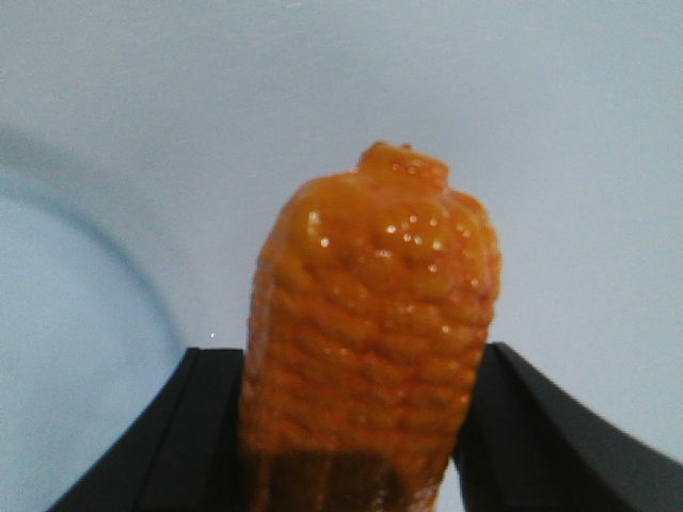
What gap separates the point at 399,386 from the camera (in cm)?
8.6

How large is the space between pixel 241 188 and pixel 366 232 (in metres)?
0.130

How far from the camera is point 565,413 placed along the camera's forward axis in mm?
85

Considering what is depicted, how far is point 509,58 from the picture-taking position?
0.212 meters

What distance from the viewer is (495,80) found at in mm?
212

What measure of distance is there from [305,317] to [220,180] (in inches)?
5.13

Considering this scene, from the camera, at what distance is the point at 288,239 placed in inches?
3.36

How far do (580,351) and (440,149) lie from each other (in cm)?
10.3

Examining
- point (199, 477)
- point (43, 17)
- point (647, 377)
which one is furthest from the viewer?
point (647, 377)

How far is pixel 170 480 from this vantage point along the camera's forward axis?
75 mm

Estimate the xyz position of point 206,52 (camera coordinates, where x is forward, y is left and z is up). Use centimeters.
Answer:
(20.0, 5.0, 7.2)

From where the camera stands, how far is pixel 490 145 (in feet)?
0.700

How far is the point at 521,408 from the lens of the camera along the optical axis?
0.302ft

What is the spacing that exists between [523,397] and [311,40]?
15.9 centimetres

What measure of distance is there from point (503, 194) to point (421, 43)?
6.9 centimetres

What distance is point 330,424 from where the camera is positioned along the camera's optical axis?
3.40 inches

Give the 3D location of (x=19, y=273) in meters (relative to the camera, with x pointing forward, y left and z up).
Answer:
(0.197, 0.119, -0.011)

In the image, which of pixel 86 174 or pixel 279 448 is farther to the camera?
pixel 86 174

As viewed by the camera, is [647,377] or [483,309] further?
[647,377]

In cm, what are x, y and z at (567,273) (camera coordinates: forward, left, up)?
(22.0, -9.5, -1.2)

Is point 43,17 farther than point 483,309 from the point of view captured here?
Yes

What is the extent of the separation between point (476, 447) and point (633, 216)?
171 millimetres

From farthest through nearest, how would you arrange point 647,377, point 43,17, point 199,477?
point 647,377
point 43,17
point 199,477
